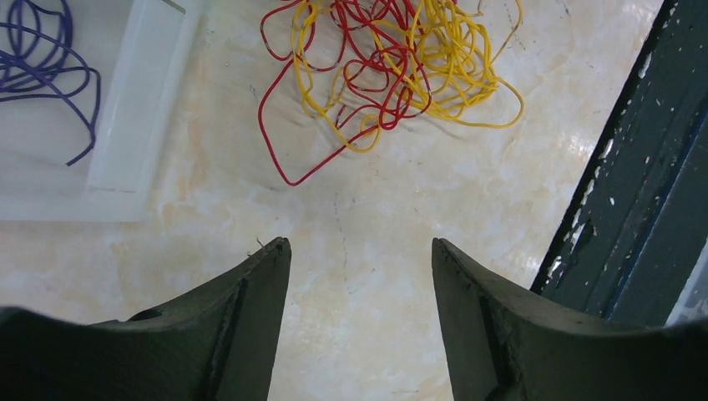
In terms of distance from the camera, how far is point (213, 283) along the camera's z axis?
0.095 metres

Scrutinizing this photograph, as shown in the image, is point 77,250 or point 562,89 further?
point 562,89

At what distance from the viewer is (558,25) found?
0.239 metres

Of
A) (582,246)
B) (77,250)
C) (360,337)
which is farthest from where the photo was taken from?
(582,246)

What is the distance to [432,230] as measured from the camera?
9.62 inches

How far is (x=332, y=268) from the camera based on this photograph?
0.235 m

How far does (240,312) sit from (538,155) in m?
0.232

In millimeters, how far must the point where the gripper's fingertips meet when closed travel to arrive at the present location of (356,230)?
85

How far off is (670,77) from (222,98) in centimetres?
31.1

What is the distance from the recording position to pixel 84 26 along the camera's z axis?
185 mm

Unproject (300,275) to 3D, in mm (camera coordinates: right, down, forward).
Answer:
(-38, 48, 232)

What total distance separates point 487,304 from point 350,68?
6.86 inches

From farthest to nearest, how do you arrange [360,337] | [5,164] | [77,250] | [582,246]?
[582,246] > [360,337] > [77,250] > [5,164]

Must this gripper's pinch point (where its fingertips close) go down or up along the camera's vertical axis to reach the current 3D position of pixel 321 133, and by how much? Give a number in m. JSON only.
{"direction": "up", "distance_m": 0.061}

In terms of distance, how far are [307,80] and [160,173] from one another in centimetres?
10.1

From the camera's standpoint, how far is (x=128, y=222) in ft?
0.683

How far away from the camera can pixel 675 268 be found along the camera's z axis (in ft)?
0.921

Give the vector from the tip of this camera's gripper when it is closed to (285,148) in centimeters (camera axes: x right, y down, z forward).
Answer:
(-4.5, -5.1, 6.9)

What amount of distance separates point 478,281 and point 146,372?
7.6 cm

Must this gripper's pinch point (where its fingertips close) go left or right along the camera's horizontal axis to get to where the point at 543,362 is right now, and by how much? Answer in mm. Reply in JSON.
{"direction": "right", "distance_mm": 29}

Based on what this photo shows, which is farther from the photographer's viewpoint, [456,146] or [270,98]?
[456,146]

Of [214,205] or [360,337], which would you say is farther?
[360,337]

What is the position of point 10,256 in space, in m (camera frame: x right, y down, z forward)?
(-0.195, 0.031, 0.199)

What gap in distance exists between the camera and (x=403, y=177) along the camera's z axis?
0.235 m

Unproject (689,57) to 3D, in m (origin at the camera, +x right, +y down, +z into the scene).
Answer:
(0.239, -0.104, 0.259)

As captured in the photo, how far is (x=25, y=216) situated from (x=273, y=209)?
0.113 m

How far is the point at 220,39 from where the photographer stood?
20.3cm
